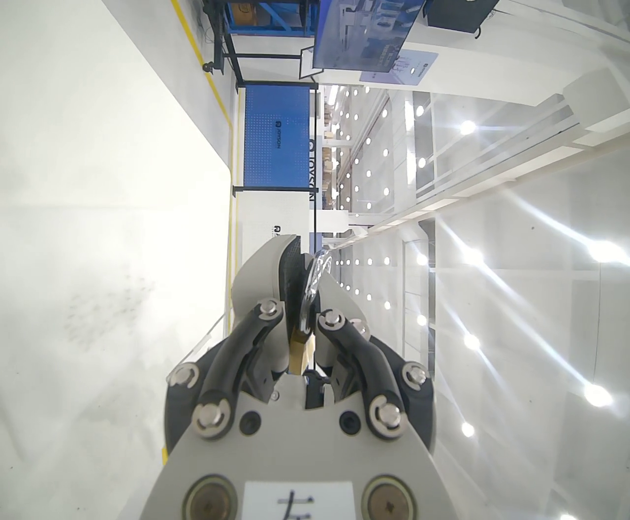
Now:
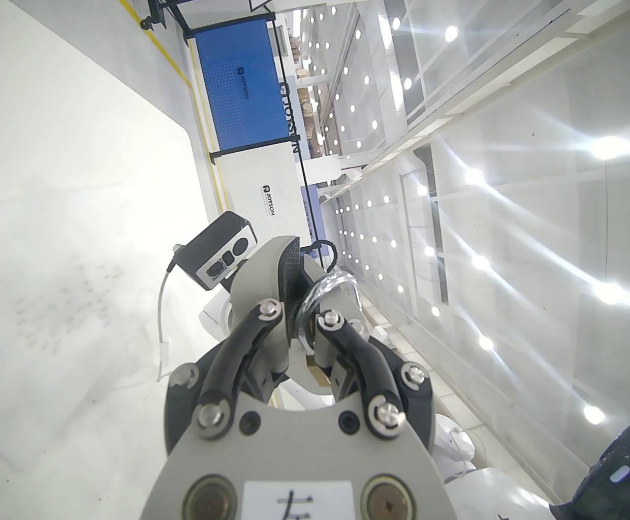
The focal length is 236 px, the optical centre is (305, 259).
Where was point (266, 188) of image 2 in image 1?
[276, 228]
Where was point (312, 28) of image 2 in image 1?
[346, 100]
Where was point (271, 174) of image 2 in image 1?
[285, 216]
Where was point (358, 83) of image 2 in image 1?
[377, 154]
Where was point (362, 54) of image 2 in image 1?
[385, 131]
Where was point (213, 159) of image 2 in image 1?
[235, 192]
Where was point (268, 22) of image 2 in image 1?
[311, 90]
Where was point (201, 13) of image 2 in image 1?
[256, 69]
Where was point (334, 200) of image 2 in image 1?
[337, 252]
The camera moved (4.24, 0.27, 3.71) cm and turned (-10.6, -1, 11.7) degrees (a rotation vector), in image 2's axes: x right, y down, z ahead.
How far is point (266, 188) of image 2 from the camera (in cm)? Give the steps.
In image 1: (276, 228)
Lens distortion: small
Without the rotation = (276, 228) rotated by (10.6, 1, -11.7) degrees = (269, 189)
Parallax in x = 269 - 266 = 3 px, too small to triangulate
Depth by eye ~ 308.5 cm
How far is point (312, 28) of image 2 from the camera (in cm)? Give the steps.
In image 1: (346, 100)
Lens distortion: too large to triangulate
Depth by eye ~ 609.8 cm
